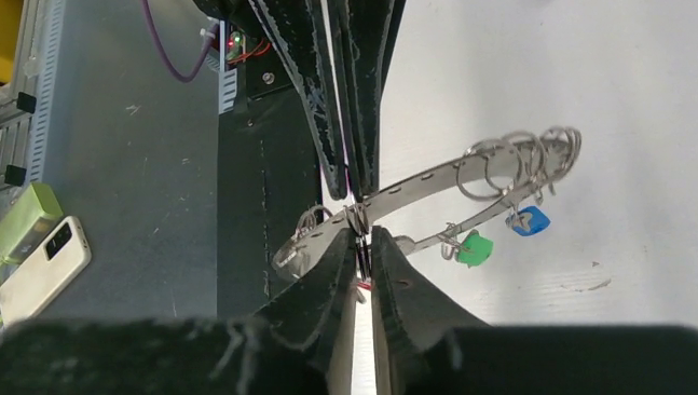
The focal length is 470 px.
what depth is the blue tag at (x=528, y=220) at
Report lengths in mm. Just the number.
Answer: 379
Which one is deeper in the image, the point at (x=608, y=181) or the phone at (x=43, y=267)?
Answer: phone at (x=43, y=267)
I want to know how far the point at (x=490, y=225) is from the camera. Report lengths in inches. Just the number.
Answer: 15.6
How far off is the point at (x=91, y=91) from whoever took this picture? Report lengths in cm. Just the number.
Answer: 70.2
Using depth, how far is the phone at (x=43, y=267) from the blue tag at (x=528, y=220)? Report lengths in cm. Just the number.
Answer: 61.3
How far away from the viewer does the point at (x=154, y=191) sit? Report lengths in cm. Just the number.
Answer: 58.8
